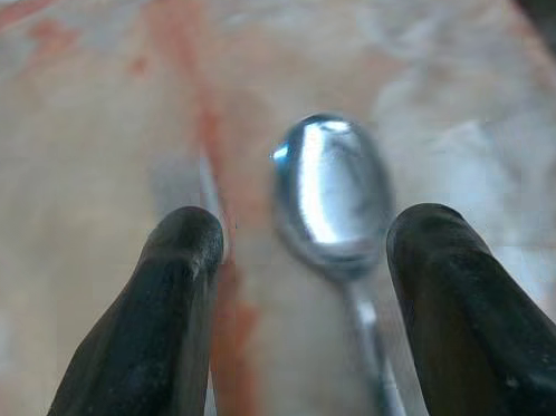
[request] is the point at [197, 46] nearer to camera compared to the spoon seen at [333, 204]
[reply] No
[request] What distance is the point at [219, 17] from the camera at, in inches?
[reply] About 9.2 inches from the camera.
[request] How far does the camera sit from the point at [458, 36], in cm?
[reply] Roughly 19.8 centimetres.
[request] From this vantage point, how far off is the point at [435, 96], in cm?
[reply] Maybe 18.2 centimetres.
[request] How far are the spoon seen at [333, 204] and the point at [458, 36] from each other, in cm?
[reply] They're about 11.1 centimetres apart.
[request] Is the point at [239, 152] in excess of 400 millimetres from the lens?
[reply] No
